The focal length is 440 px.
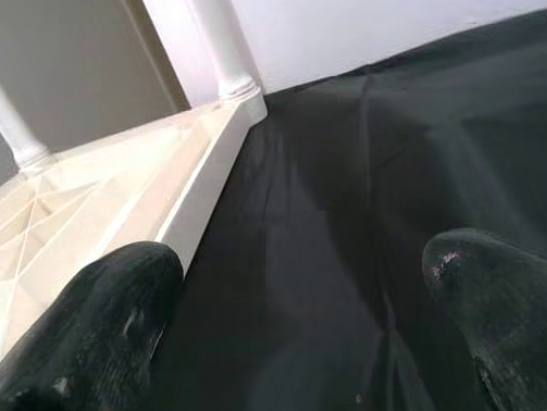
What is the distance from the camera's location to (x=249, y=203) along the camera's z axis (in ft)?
1.186

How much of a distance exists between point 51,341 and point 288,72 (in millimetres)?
503

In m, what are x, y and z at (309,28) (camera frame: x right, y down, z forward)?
(0.040, -0.200, 0.500)

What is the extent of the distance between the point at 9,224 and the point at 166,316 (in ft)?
1.604

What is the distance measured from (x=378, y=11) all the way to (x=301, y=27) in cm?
8.5

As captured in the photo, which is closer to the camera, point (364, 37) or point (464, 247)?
point (464, 247)

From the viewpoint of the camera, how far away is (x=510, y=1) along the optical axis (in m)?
0.454

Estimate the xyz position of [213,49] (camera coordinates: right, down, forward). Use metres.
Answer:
(-0.071, -0.186, 0.524)

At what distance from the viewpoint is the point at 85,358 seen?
2.46 inches

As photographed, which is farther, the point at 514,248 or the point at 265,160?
the point at 265,160

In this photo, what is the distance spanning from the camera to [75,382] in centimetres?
6.0

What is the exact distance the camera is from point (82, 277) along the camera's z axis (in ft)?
0.256

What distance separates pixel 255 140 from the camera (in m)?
0.488

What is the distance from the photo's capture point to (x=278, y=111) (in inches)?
20.82

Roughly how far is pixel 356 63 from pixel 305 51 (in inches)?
2.39

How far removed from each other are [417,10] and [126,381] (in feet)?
1.640

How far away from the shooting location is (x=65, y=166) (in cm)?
57.8

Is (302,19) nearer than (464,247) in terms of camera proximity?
No

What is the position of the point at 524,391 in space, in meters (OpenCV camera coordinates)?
(0.040, 0.030, 0.070)

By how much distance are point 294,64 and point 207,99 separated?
0.133m

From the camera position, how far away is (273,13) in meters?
0.498
